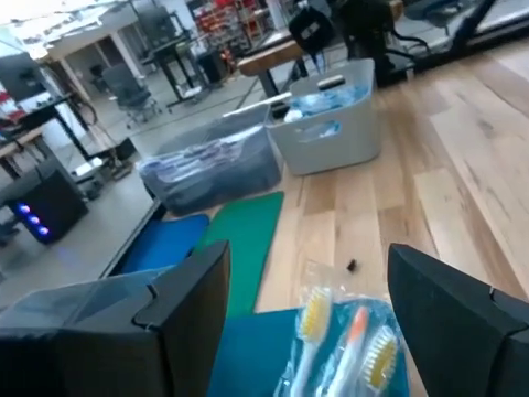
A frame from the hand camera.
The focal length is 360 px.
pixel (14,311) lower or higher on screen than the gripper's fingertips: lower
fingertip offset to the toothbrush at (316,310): right 1 cm, then down 6 cm, then forward 6 cm
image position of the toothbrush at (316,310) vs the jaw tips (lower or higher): lower
